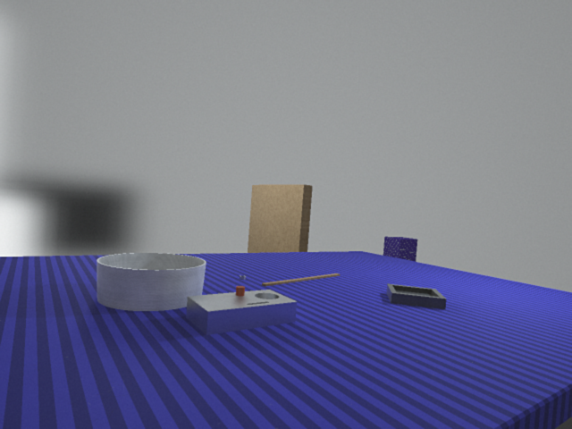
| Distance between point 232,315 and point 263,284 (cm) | 22 cm |
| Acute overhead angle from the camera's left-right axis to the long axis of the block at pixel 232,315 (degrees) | 35° |
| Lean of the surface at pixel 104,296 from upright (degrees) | 4° |
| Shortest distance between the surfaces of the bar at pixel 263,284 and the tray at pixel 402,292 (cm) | 13 cm |
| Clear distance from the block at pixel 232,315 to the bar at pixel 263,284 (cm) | 12 cm |
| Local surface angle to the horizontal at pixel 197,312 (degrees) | 90° |
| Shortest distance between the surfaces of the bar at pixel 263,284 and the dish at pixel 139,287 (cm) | 11 cm |
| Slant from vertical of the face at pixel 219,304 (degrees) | 90° |
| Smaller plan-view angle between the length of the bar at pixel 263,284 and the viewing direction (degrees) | 45° |
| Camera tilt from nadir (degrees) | 89° |
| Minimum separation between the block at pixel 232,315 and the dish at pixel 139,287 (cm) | 3 cm |
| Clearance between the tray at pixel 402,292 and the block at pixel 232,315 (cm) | 19 cm |
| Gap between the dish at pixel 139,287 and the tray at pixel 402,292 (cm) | 27 cm |
